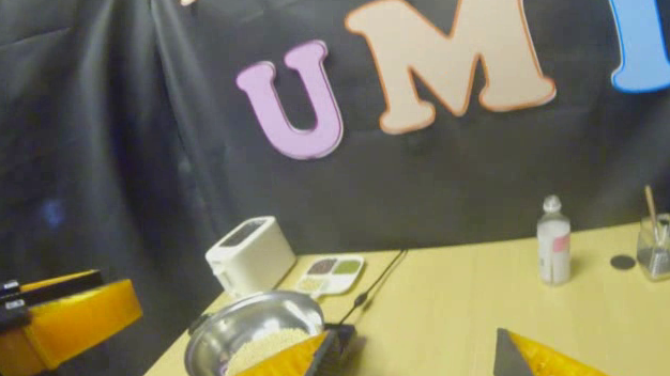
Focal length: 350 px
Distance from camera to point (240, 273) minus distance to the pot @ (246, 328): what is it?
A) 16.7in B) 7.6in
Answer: B)
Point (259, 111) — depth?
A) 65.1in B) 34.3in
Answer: B)
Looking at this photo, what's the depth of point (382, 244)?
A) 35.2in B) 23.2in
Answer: A)
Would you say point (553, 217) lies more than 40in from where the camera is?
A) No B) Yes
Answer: A)
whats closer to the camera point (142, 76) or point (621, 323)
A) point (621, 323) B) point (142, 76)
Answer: A)
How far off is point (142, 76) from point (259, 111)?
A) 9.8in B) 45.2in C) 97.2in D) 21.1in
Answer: D)
